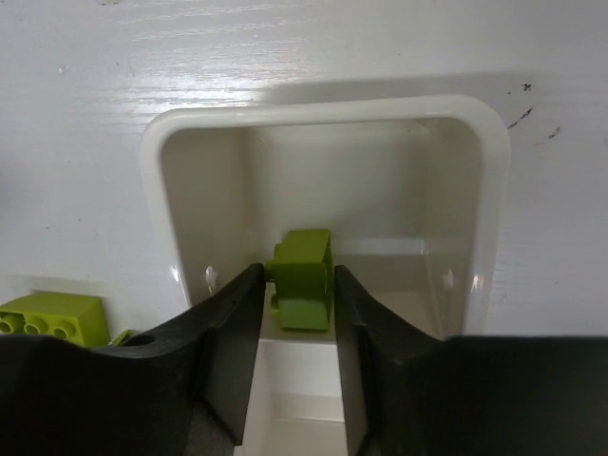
Query: Does the spot at pixel [315, 229] fall at a range of less than 8 cm from the camera? Yes or no?
Result: no
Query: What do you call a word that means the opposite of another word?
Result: An antonym
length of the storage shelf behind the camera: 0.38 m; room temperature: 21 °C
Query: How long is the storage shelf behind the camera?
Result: The storage shelf is 0.38 m long.
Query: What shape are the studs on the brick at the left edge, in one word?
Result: Round
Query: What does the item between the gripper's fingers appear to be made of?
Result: It appears to be made of plastic.
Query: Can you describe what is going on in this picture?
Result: A dark two-fingered gripper is holding a green toy brick over a white container. The container sits on a pale surface with a few dark marks, and another green brick lies at the left.
